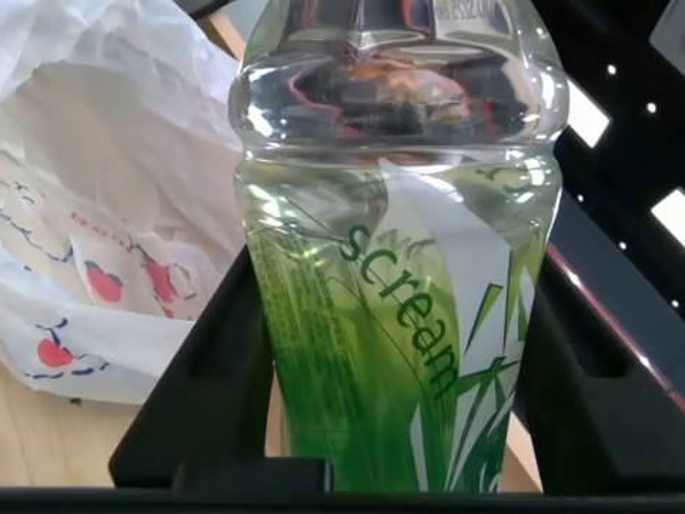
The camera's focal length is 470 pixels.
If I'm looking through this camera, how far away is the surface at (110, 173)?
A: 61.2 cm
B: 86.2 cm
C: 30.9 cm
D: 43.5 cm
D
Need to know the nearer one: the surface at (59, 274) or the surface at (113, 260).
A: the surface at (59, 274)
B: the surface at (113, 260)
A
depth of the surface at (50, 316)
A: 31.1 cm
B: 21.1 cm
B
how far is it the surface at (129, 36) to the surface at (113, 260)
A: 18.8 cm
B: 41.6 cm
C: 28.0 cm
A
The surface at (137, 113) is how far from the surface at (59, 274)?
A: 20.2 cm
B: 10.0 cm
A
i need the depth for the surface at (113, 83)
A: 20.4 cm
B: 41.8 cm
B
